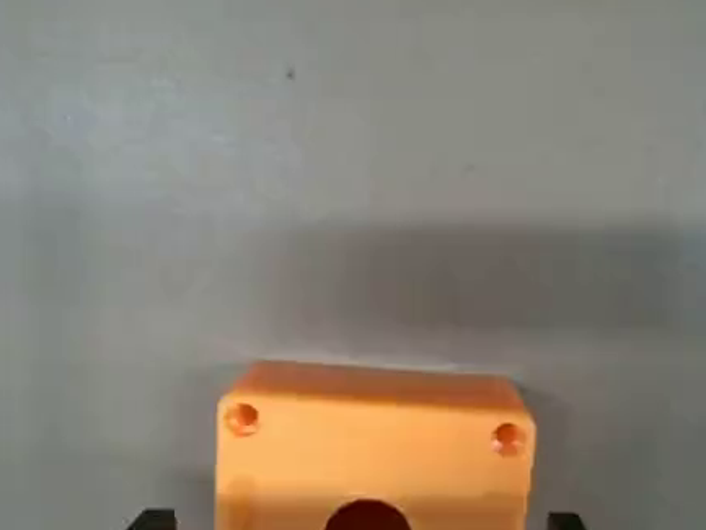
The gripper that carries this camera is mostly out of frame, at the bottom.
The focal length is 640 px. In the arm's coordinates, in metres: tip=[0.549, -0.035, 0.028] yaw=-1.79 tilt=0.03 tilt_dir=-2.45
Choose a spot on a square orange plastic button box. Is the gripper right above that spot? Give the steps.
Square orange plastic button box: pixel (372, 486)
Going straight down, the gripper lands at: (366, 509)
Offset right in the picture ≈ 0.002 m
Offset up in the picture ≈ 0.010 m
Picture right, in the arm's axes = (cos(yaw), sin(yaw)) = (cos(-1.79), sin(-1.79)) = (-0.217, -0.976)
Picture up, in the arm's axes = (-sin(yaw), cos(yaw)) = (0.976, -0.217)
Move = offset right × picture right + offset up × picture up = 0.002 × (-0.217, -0.976) + 0.010 × (0.976, -0.217) = (0.009, -0.004) m
New position = tip + move = (0.549, -0.035) + (0.009, -0.004) = (0.558, -0.039) m
Length of the move = √(0.009² + (-0.004)²) = 0.010 m
Lined up (within 0.02 m)? 0.010 < 0.02, so yes
